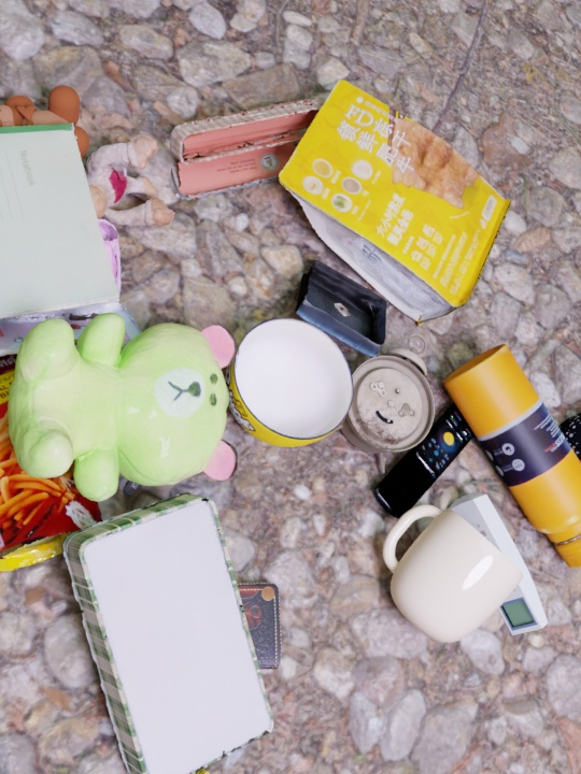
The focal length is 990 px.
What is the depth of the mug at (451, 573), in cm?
89.7
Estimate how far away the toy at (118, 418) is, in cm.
77.4
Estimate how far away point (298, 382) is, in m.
0.867
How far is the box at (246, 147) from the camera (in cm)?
98.7
